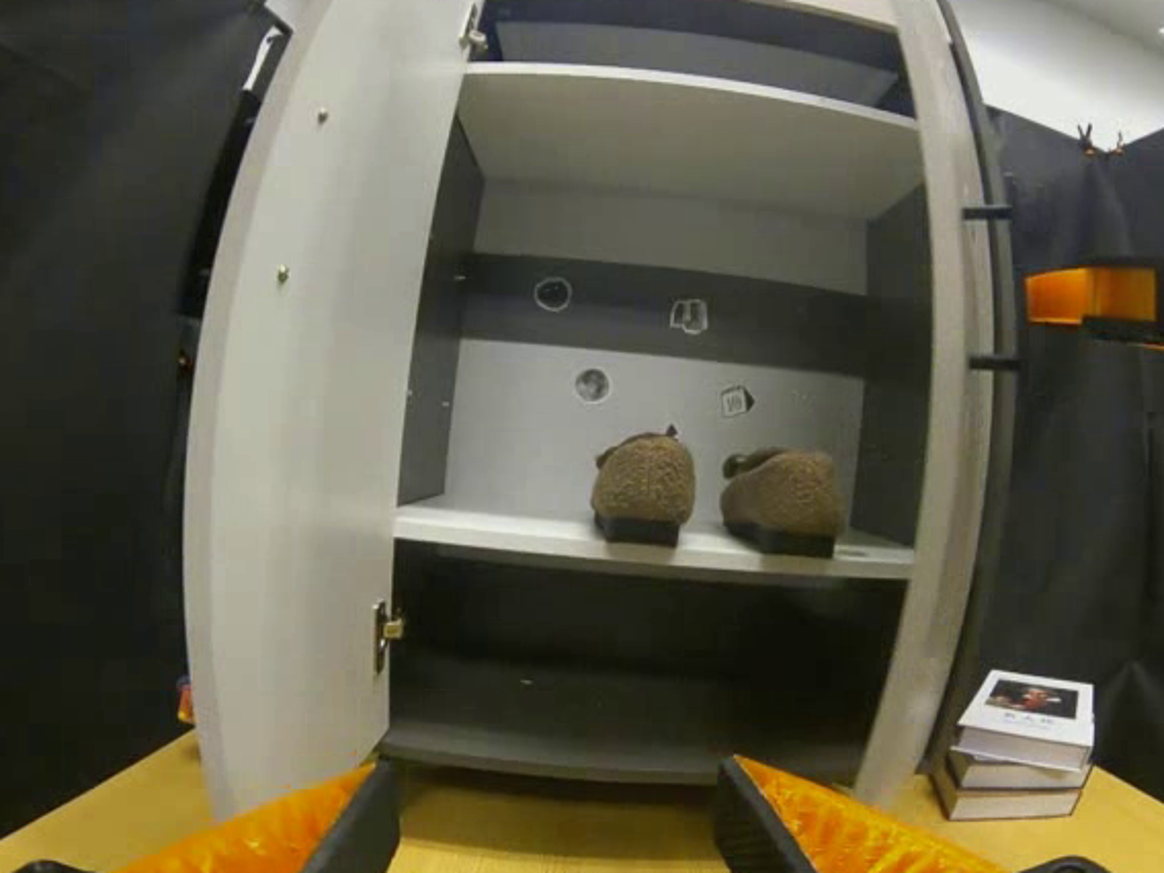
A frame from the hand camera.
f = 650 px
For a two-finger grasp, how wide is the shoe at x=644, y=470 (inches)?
3 in
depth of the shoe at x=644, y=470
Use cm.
47 cm
